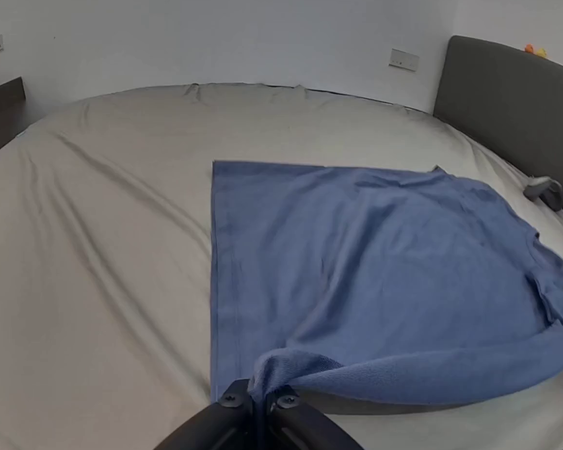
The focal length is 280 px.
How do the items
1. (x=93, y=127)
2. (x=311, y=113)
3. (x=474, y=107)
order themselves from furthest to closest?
(x=474, y=107) → (x=311, y=113) → (x=93, y=127)

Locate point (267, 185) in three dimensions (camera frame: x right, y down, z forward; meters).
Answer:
(-0.022, -0.064, 0.445)

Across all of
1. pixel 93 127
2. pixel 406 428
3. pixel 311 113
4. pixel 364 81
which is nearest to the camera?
pixel 406 428

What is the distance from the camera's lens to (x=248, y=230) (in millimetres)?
349

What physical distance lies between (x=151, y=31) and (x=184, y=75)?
0.27 m

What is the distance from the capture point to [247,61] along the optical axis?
44.90 inches

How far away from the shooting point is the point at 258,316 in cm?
24.8

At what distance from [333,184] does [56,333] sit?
453 mm

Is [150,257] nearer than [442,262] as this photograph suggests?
Yes

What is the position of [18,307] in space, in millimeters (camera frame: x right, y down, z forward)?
(-297, 83, 205)

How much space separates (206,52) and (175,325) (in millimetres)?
1250

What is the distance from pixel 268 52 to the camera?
44.47 inches

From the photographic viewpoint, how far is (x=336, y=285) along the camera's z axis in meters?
0.29

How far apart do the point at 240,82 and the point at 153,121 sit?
0.65 metres

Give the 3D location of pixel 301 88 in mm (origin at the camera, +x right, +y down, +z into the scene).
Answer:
(104, -648, 1212)

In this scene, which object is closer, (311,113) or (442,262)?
(442,262)

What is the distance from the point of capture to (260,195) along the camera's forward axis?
41.9cm

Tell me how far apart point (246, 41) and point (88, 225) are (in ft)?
3.72

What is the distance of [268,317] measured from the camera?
9.79 inches

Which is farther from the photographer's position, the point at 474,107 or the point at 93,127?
the point at 474,107

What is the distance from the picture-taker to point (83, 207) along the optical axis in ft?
1.17

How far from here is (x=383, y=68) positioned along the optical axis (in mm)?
1233

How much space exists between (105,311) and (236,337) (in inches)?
5.36
